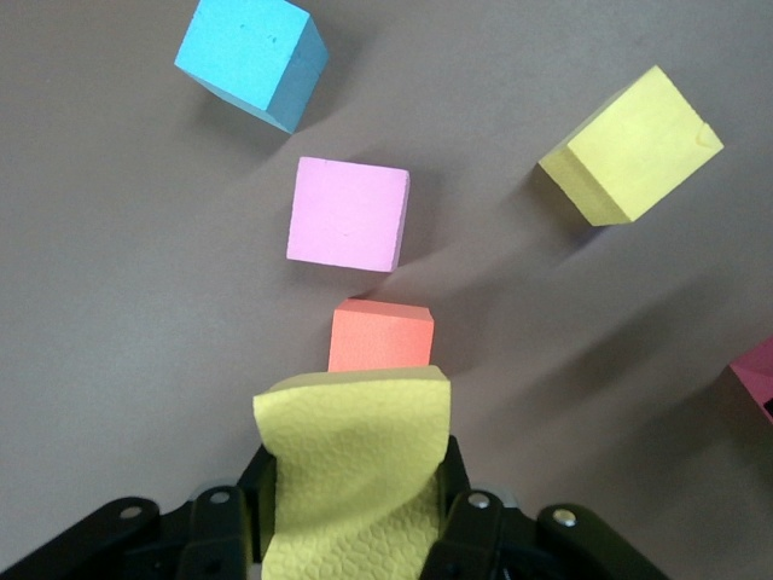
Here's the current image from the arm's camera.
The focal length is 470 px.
If the image were flipped only top to bottom, which side of the yellow block at (645, 141) would the orange block at (377, 335) be on, left or right?
Answer: left
If a wiper moved rightward across the whole photo, which would it pass later, the yellow block at (645, 141) or the orange block at (377, 335)?
Answer: the yellow block
Cropping in from just one edge, from which edge, bottom or top, would the pale pink block at (347, 222) survive longer than the orange block at (377, 335)?
Answer: bottom
